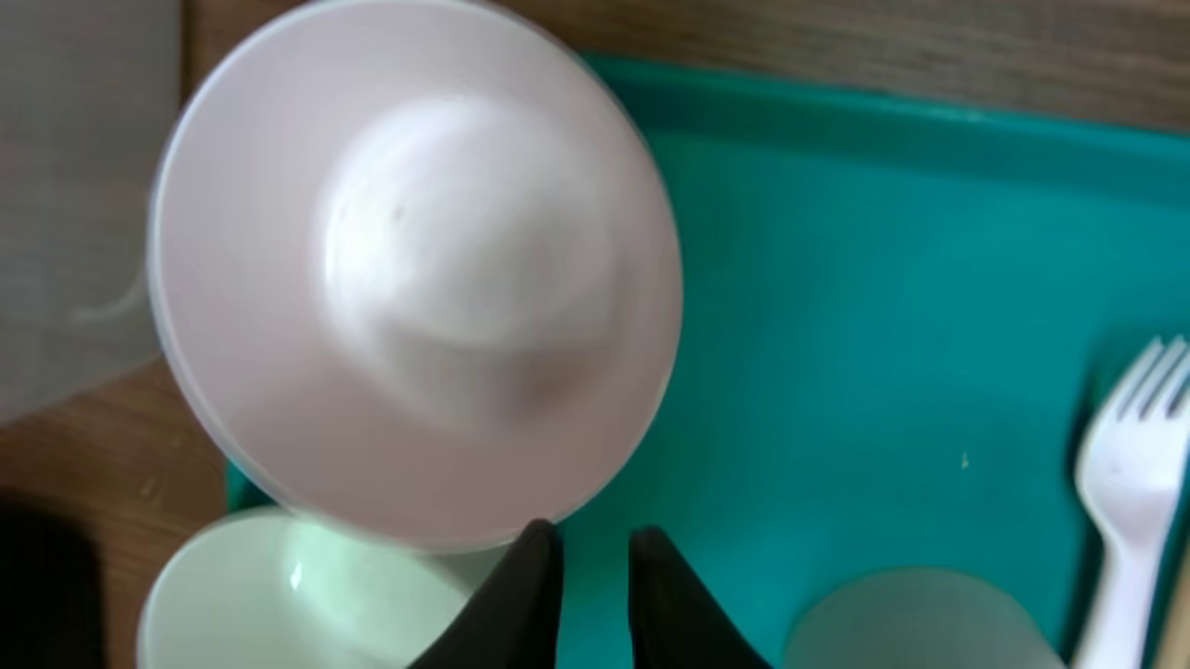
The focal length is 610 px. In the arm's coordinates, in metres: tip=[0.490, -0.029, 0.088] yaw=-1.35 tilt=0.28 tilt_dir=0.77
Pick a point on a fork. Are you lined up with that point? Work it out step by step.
Fork: pixel (1129, 465)
Going straight down, the gripper lands at: (625, 428)
Gap right in the image ≈ 0.130 m
Gap up in the image ≈ -0.012 m
Image right, in the arm's axes = (cos(yaw), sin(yaw)) = (cos(-1.35), sin(-1.35)) = (0.219, -0.976)
Image up, in the arm's axes = (-sin(yaw), cos(yaw)) = (0.976, 0.219)
Move = gap right * image right + gap up * image up = 0.130 * (0.219, -0.976) + (-0.012) * (0.976, 0.219) = (0.017, -0.130) m
New position = tip + move = (0.490, -0.029) + (0.017, -0.130) = (0.507, -0.159) m
Length of the move = sqrt(0.017^2 + (-0.130)^2) = 0.131 m
Lined up (within 0.02 m)? 0.131 >= 0.02, so no
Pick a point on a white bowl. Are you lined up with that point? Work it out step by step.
White bowl: pixel (415, 266)
Going straight down, the gripper lands at: (625, 428)
Gap right in the image ≈ -0.065 m
Gap up in the image ≈ 0.035 m
Image right, in the arm's axes = (cos(yaw), sin(yaw)) = (cos(-1.35), sin(-1.35)) = (0.219, -0.976)
Image up, in the arm's axes = (-sin(yaw), cos(yaw)) = (0.976, 0.219)
Move = gap right * image right + gap up * image up = -0.065 * (0.219, -0.976) + 0.035 * (0.976, 0.219) = (0.020, 0.071) m
New position = tip + move = (0.490, -0.029) + (0.020, 0.071) = (0.510, 0.042) m
Length of the move = sqrt(0.020^2 + 0.071^2) = 0.074 m
Lined up (within 0.02 m)? 0.074 >= 0.02, so no
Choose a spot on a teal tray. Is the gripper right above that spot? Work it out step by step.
Teal tray: pixel (936, 248)
Going straight down, the gripper lands at: (625, 428)
Gap right in the image ≈ 0.077 m
Gap up in the image ≈ 0.043 m
Image right, in the arm's axes = (cos(yaw), sin(yaw)) = (cos(-1.35), sin(-1.35)) = (0.219, -0.976)
Image up, in the arm's axes = (-sin(yaw), cos(yaw)) = (0.976, 0.219)
Move = gap right * image right + gap up * image up = 0.077 * (0.219, -0.976) + 0.043 * (0.976, 0.219) = (0.059, -0.066) m
New position = tip + move = (0.490, -0.029) + (0.059, -0.066) = (0.549, -0.095) m
Length of the move = sqrt(0.059^2 + (-0.066)^2) = 0.089 m
Lined up (within 0.02 m)? 0.089 >= 0.02, so no
